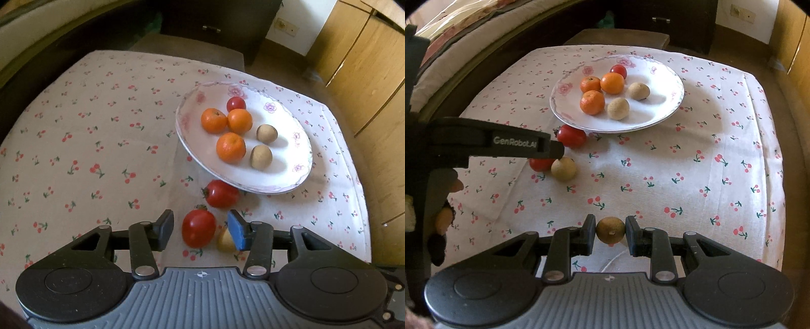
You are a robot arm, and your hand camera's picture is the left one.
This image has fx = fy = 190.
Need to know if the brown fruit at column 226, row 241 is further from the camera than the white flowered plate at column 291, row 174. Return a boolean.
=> False
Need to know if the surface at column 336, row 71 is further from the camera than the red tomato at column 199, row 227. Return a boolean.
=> True
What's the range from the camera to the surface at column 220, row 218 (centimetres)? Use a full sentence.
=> The surface at column 220, row 218 lies at roughly 18.8 cm from the camera.
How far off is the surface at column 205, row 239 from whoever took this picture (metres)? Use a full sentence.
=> The distance from the camera to the surface at column 205, row 239 is 0.154 m.
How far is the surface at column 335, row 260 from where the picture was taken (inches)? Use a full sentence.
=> The camera is separated from the surface at column 335, row 260 by 2.1 in.
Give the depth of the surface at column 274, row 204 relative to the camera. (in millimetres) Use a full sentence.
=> The depth of the surface at column 274, row 204 is 210 mm.
